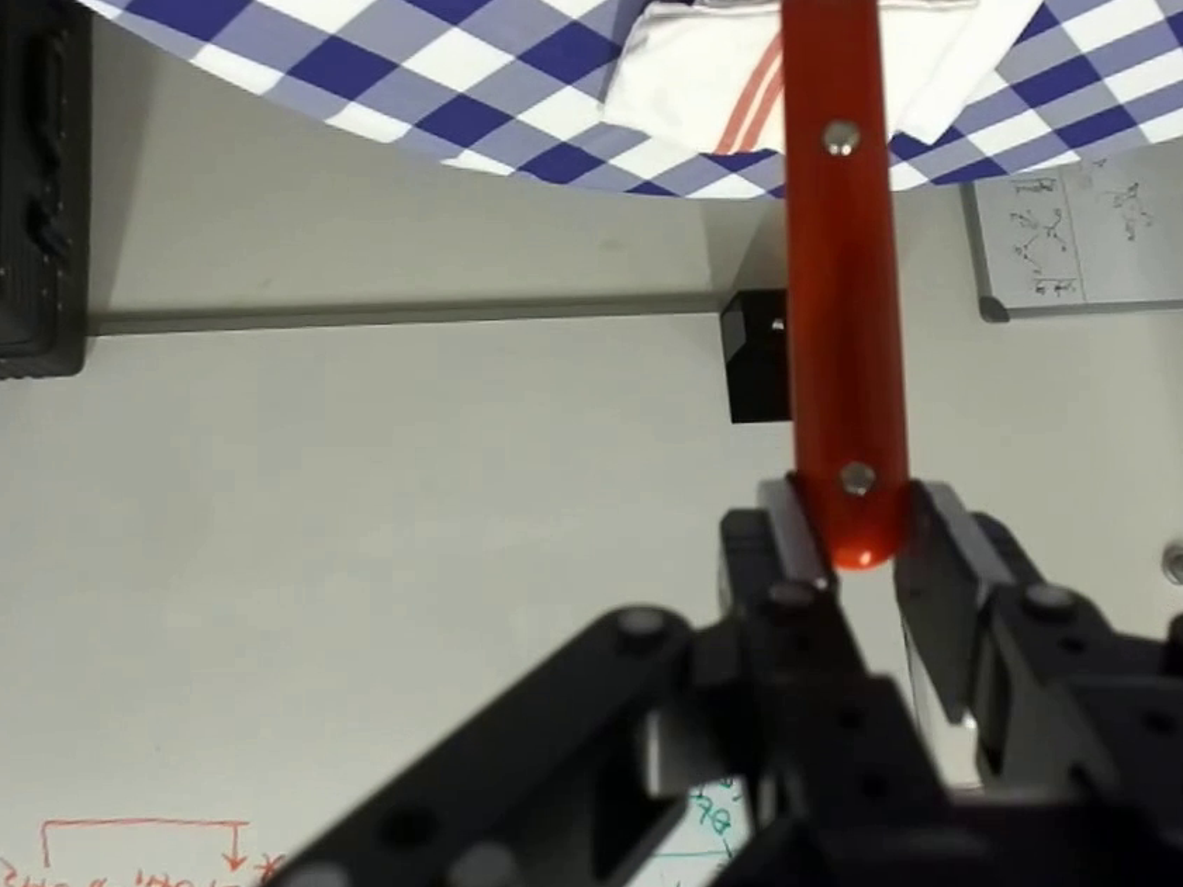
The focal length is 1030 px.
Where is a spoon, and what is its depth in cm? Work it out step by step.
Pixel: (843, 281)
Edge pixels: (786, 252), (894, 246)
Span in pixels = √((894 - 786)² + (252 - 246)²) = 108 px
Physical span ≈ 1.7 cm
Depth = focal length × physical span / span in pixels = 1030 × 1.7 / 108 = 16.2 cm
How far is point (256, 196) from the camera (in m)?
1.30
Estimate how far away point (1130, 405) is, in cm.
145.9
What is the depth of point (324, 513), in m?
1.23
